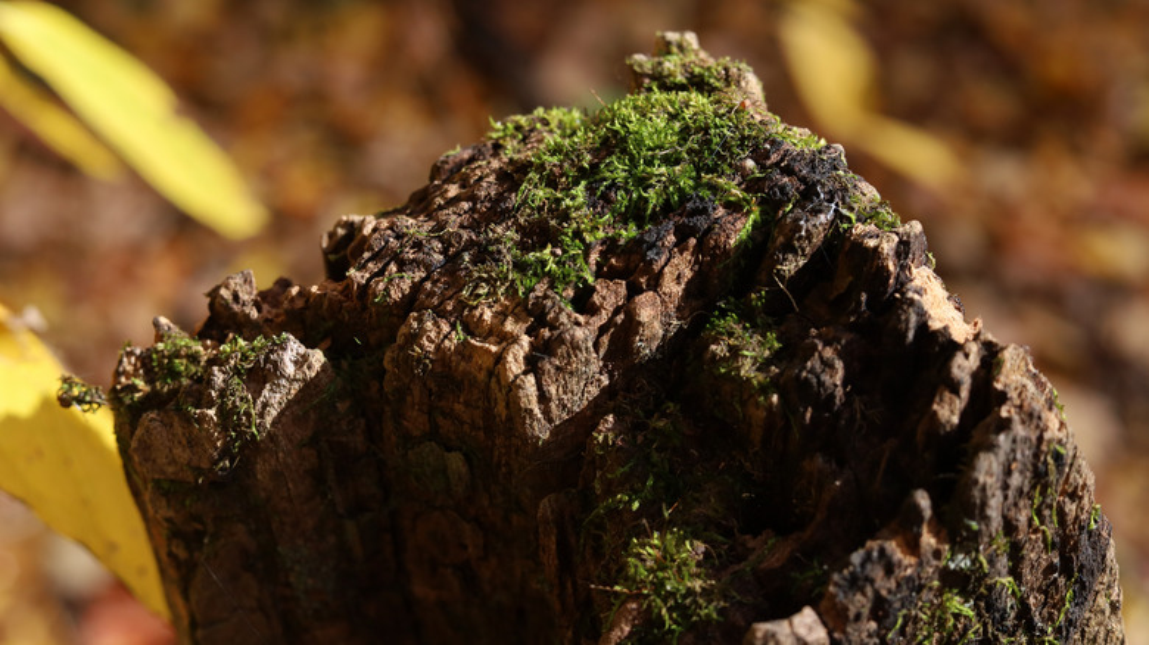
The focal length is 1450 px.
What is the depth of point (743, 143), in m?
0.21
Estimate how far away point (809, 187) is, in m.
0.21
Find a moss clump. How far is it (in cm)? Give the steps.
Location: (645, 171)
Endpoints: (483, 233), (807, 130)
Size in pixels = √((807 − 483)² + (233 − 130)²) = 340 px
Actual size ≈ 5.0 cm
Distance = focal length × actual size / size in pixels = 1450 × 5.0 / 340 = 21.3 cm
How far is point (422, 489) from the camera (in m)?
0.22
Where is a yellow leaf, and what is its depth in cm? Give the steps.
Location: (911, 150)
Endpoints: (862, 128), (961, 177)
Size in pixels = √((961 − 862)² + (177 − 128)²) = 110 px
Actual size ≈ 3.3 cm
Distance = focal length × actual size / size in pixels = 1450 × 3.3 / 110 = 43.5 cm
